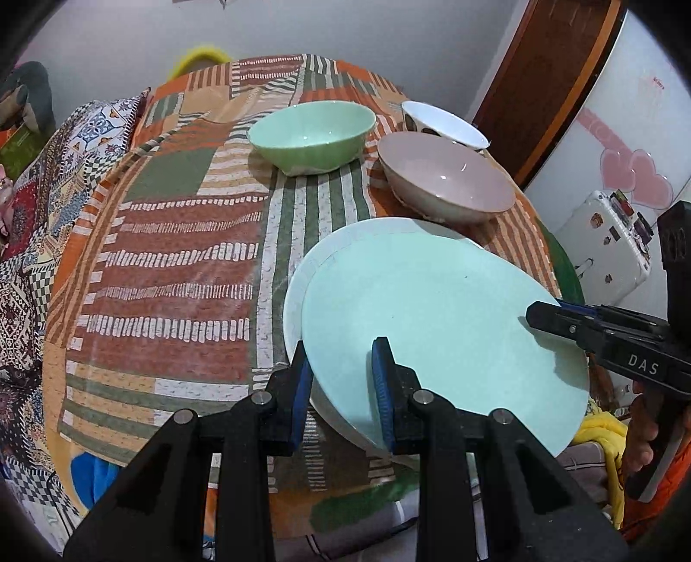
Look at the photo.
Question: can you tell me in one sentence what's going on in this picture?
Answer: some dishes sit on a surface covered with a patterned cloth, with black gripper jaws reaching in from the bottom and another black device held in a hand on the right.

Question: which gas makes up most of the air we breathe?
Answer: nitrogen

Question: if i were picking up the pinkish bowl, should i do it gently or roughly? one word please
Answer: gently

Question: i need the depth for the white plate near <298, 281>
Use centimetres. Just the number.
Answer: 17.2

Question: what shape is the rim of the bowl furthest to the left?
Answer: round, like a circle

